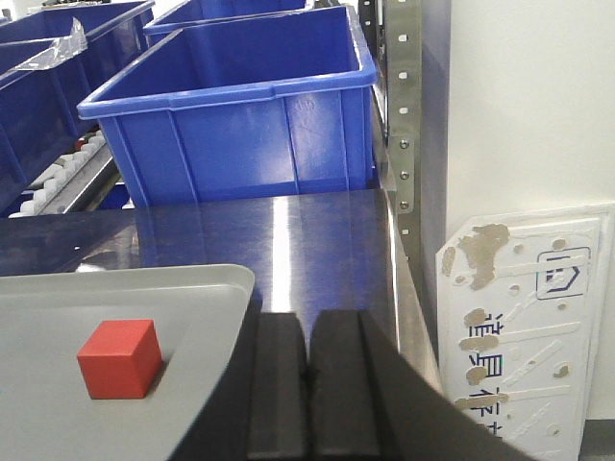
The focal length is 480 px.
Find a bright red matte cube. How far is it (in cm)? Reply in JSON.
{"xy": [118, 358], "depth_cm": 30.7}
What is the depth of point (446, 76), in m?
0.753
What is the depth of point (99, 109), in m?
0.586
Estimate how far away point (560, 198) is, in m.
0.836
